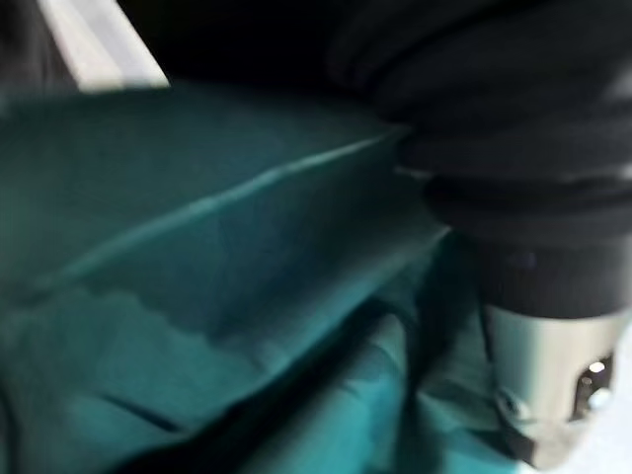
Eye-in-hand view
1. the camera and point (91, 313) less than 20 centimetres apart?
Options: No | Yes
Yes
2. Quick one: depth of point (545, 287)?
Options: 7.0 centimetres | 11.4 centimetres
7.0 centimetres
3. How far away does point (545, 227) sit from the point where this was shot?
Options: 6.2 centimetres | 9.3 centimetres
6.2 centimetres
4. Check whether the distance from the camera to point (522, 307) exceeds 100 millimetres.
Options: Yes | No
No
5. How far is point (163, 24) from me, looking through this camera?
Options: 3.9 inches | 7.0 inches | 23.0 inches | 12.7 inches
3.9 inches
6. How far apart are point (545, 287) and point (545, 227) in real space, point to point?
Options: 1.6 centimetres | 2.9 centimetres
1.6 centimetres
